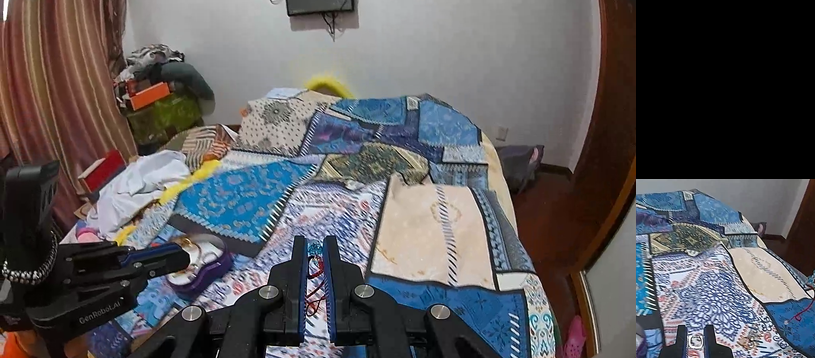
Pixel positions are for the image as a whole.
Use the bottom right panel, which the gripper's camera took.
The z-distance from the camera to pixel x=740, y=186 is 1.704 metres.
Taking the purple box seen at x=640, y=349 as the reference, pixel x=749, y=310 is farther away by 0.091 metres.
As for pixel x=703, y=269 and pixel x=697, y=301, the farther away is pixel x=703, y=269.
Pixel x=662, y=325 sits 0.253 metres from the camera.
From the lens, pixel x=787, y=250 is about 2.326 metres away.
Looking through the camera, pixel x=747, y=256 is about 0.470 metres away.
